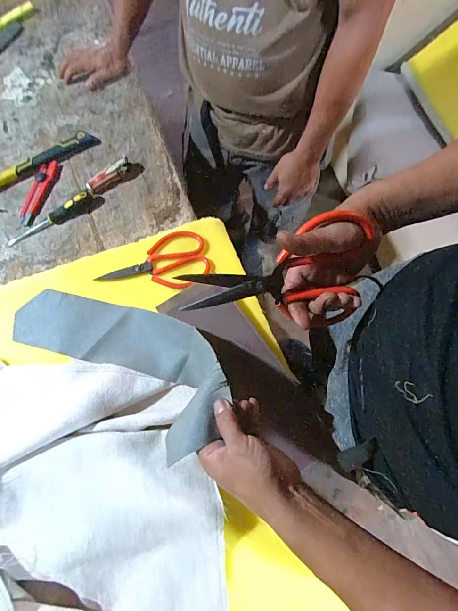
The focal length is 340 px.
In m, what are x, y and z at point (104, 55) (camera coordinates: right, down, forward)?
(-0.269, -0.538, 0.739)

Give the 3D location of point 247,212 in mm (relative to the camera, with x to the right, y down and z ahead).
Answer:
(72, -369, 1366)

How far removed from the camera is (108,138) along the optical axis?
739 millimetres

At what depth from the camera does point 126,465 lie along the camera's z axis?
45.7 centimetres

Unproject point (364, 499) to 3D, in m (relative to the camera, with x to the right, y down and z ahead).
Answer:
(0.188, 0.268, 0.473)

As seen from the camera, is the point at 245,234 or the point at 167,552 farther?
the point at 245,234

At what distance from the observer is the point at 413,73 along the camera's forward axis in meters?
1.285

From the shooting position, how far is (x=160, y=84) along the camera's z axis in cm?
165.0

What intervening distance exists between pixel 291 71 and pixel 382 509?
678 mm

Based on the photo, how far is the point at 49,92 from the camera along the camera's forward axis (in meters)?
0.786

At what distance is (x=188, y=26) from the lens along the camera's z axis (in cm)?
57.3

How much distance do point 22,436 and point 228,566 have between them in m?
0.315

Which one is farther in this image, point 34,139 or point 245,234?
point 245,234

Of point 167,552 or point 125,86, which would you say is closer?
point 167,552

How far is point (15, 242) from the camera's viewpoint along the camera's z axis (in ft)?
2.199

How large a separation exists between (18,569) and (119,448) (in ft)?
0.537

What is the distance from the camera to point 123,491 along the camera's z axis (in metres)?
0.438

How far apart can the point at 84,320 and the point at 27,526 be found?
284 millimetres

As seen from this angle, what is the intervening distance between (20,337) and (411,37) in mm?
1795

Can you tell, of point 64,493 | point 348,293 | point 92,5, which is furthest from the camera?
point 92,5

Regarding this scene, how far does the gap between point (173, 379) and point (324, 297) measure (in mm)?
270

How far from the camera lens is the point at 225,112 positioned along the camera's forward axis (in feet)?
2.160

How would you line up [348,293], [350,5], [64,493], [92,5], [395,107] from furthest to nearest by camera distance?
[395,107] → [92,5] → [350,5] → [64,493] → [348,293]
